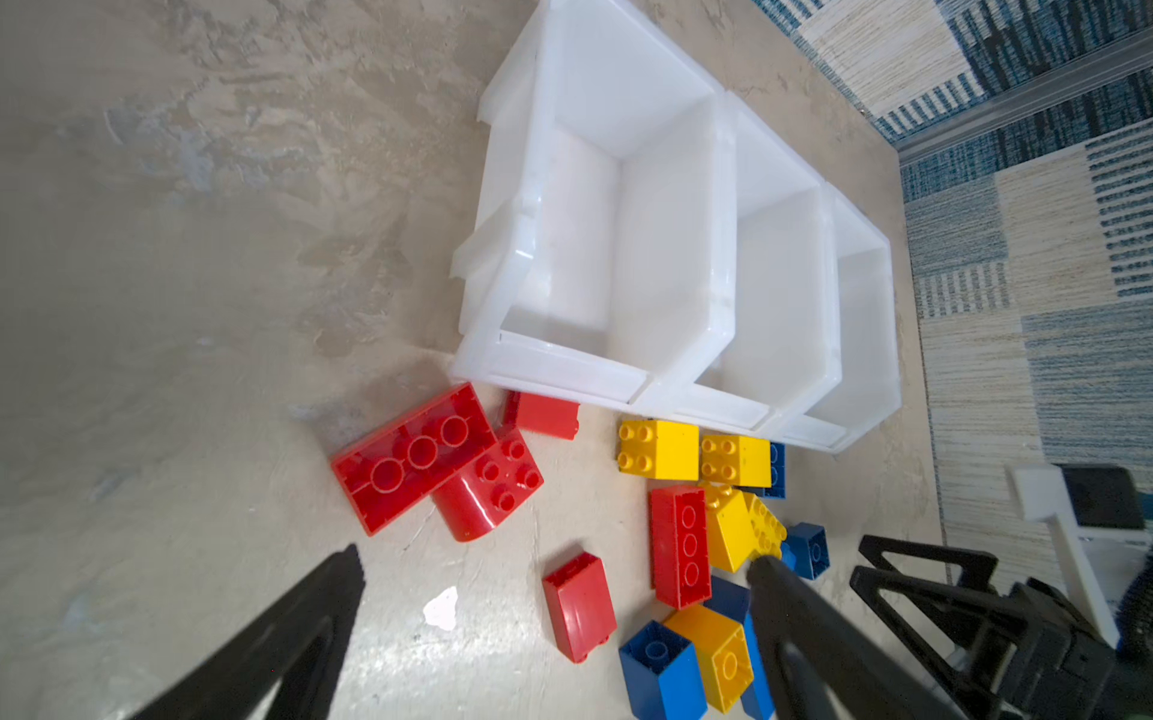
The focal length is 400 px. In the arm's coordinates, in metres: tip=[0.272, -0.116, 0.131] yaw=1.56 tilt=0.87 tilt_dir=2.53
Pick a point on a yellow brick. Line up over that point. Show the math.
Yellow brick: pixel (658, 443)
Where the gripper would land: (423, 513)
Gap right in the image ≈ 0.124 m
Gap up in the image ≈ 0.029 m
Image right, in the arm's axes = (cos(yaw), sin(yaw)) = (cos(1.56), sin(1.56)) = (0.011, 1.000)
Image up, in the arm's axes = (-sin(yaw), cos(yaw)) = (-1.000, 0.011)
Move = gap right × image right + gap up × image up = 0.124 × (0.011, 1.000) + 0.029 × (-1.000, 0.011) = (-0.028, 0.124) m
New position = tip + move = (0.272, -0.116) + (-0.028, 0.124) = (0.244, 0.008) m
Distance to move = √((-0.028)² + 0.124²) = 0.127 m
Already lined up (within 0.02 m)? 0.127 ≥ 0.02, so no
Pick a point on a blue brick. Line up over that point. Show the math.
Blue brick: pixel (658, 656)
Where the gripper would land: (423, 513)
Gap right in the image ≈ 0.141 m
Gap up in the image ≈ -0.086 m
Image right, in the arm's axes = (cos(yaw), sin(yaw)) = (cos(1.56), sin(1.56)) = (0.011, 1.000)
Image up, in the arm's axes = (-sin(yaw), cos(yaw)) = (-1.000, 0.011)
Move = gap right × image right + gap up × image up = 0.141 × (0.011, 1.000) + (-0.086) × (-1.000, 0.011) = (0.088, 0.140) m
New position = tip + move = (0.272, -0.116) + (0.088, 0.140) = (0.360, 0.024) m
Distance to move = √(0.088² + 0.140²) = 0.165 m
Already lined up (within 0.02 m)? 0.165 ≥ 0.02, so no
